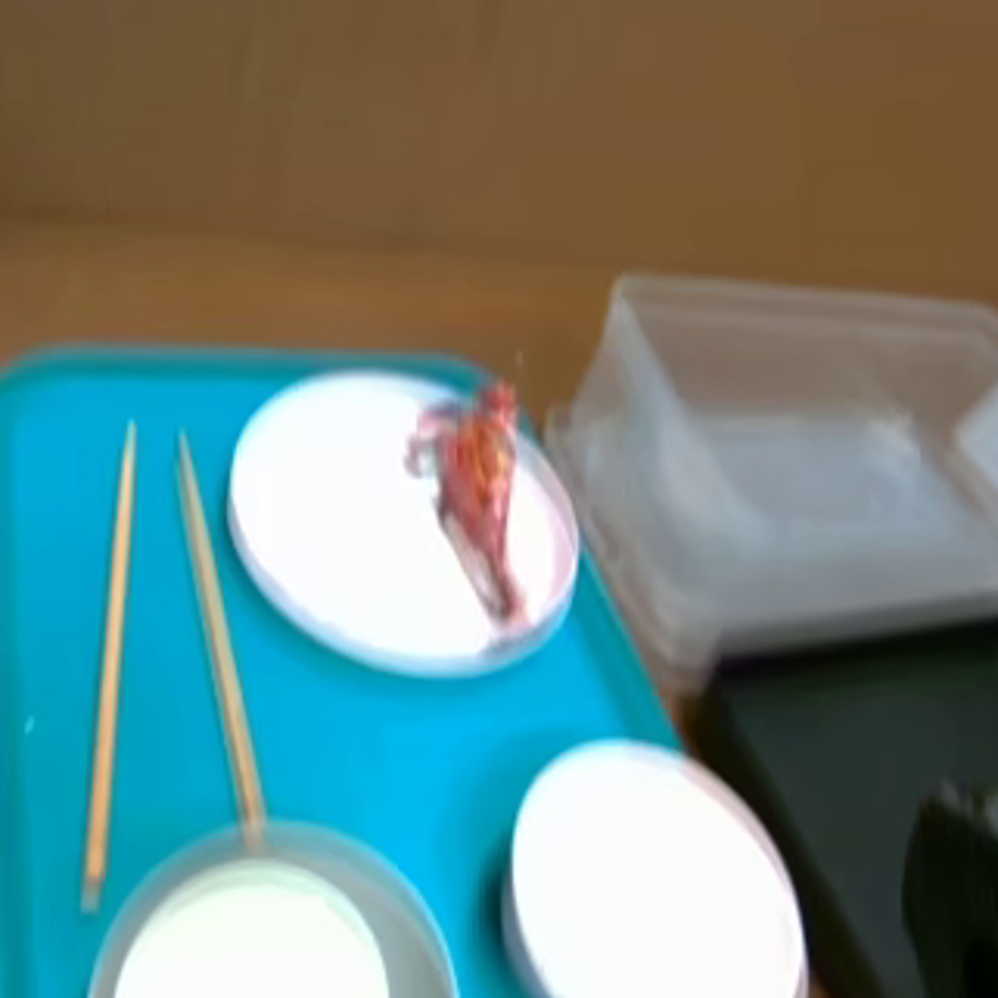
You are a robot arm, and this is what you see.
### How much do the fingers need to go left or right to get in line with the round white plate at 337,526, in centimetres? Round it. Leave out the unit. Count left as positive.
+5

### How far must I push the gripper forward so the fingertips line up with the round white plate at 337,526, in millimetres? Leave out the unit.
386

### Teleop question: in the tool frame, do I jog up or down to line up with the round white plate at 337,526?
down

